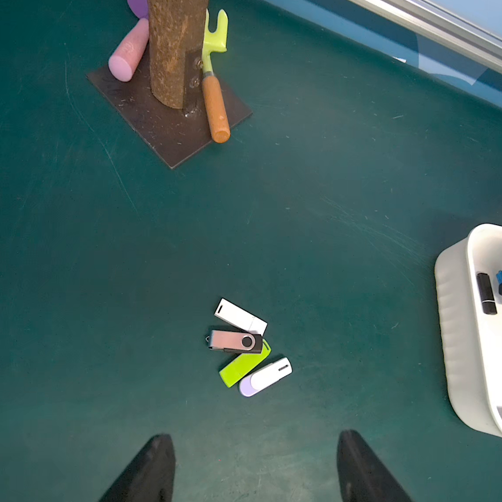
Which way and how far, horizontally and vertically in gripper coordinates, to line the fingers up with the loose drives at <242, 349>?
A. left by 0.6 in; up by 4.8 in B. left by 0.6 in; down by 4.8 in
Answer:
B. left by 0.6 in; down by 4.8 in
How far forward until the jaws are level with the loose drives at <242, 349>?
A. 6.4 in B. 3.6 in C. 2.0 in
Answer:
A. 6.4 in
